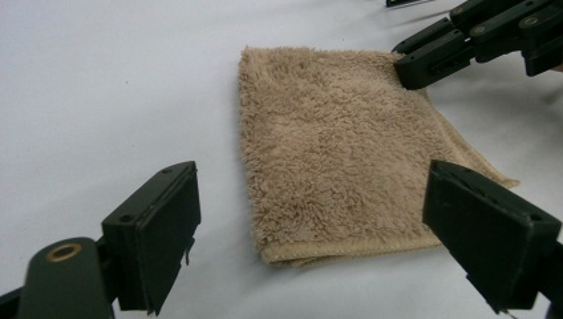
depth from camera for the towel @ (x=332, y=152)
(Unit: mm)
Its depth is about 153 millimetres.
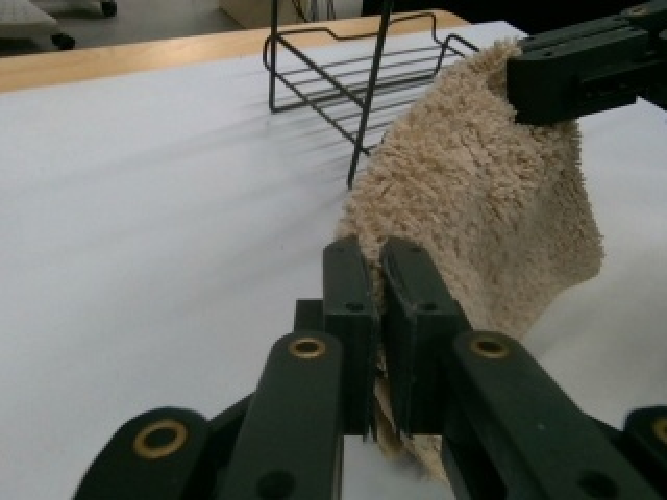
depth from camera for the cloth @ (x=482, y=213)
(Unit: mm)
Its depth is about 143 millimetres.
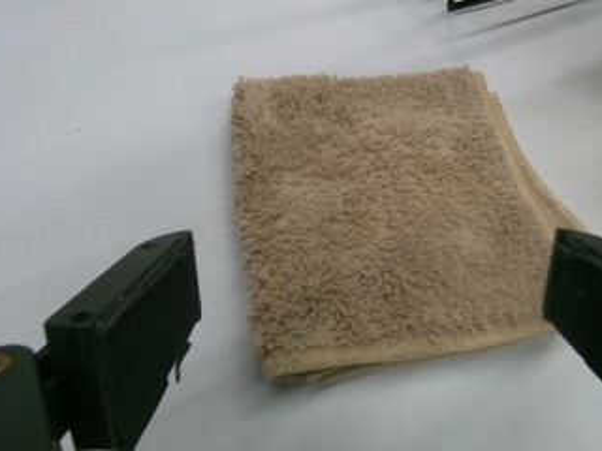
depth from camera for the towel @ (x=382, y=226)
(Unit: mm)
Its depth is about 154 millimetres.
